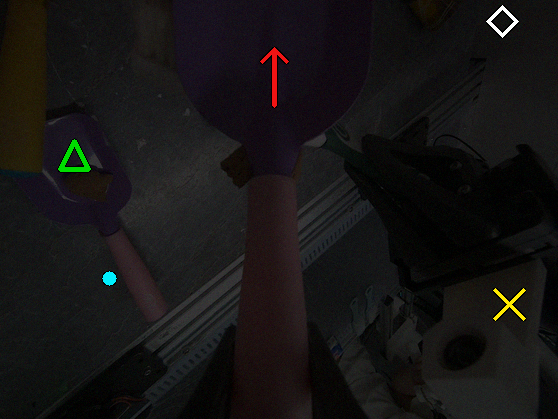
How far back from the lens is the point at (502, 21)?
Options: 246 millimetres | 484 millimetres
484 millimetres

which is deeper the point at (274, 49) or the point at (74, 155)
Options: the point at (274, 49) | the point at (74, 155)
the point at (74, 155)

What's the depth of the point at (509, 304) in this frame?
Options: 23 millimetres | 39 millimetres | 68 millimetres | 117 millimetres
117 millimetres

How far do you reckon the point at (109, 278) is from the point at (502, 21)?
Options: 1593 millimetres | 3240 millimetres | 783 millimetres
783 millimetres

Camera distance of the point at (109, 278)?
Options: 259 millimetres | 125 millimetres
259 millimetres

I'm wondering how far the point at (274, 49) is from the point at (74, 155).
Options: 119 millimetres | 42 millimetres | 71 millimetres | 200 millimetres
200 millimetres

